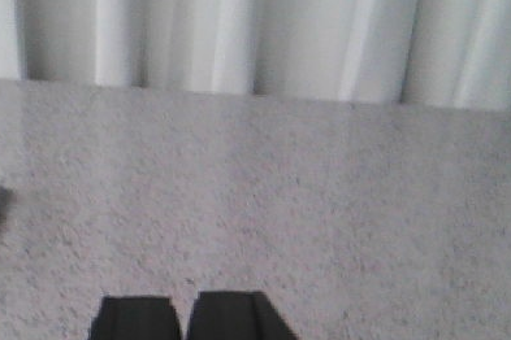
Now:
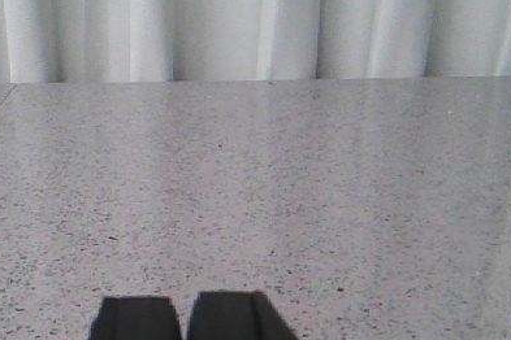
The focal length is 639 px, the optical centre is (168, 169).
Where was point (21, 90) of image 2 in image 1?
[106, 94]
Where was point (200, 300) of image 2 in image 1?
on the gripper
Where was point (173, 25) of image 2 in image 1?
[259, 36]
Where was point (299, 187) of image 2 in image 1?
[375, 238]
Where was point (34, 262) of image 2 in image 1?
hidden
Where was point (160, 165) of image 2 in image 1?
[237, 197]
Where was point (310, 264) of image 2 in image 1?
[380, 332]
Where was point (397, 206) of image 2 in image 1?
[474, 272]
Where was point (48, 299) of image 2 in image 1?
out of view
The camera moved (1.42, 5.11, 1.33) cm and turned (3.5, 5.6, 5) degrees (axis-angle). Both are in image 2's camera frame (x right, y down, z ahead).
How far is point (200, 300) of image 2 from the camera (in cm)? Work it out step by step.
In image 1: it moves with the camera, so can't triangulate
Estimated depth ~ 10.8 cm
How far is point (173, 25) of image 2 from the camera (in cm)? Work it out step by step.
In image 1: (259, 36)
Lens distortion: small
With the camera's turn undone = (259, 36) rotated by (-3.5, -5.6, -5) degrees = (185, 73)
Shift in y = 73 - 25 = 48 px
Pixels from centre = 73 - 169 = -96 px
Depth = (focal length * move down - pixels from centre * move ahead) / shift = (639 * 5.11 - (-96) * 1.33) / 48 = (3265.29 - (-127.68)) / 48 = 3392.97 / 48 = 70.7 cm
